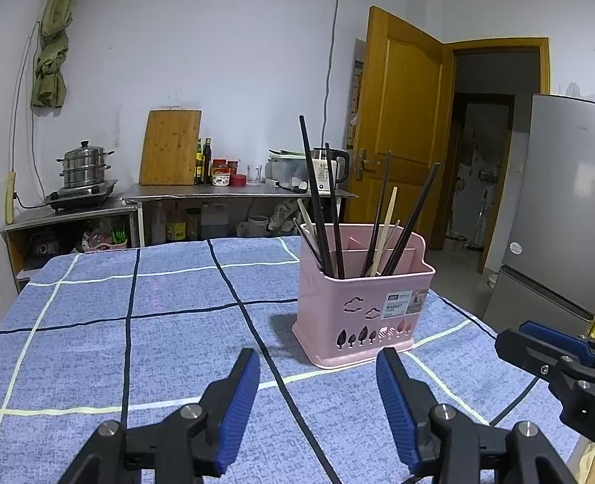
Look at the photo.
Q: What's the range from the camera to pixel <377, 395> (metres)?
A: about 0.264m
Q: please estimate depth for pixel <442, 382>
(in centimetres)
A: about 28.3cm
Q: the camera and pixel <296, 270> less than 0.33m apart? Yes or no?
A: no
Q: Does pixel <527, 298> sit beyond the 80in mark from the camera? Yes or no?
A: no
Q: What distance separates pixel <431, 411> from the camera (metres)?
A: about 0.069m
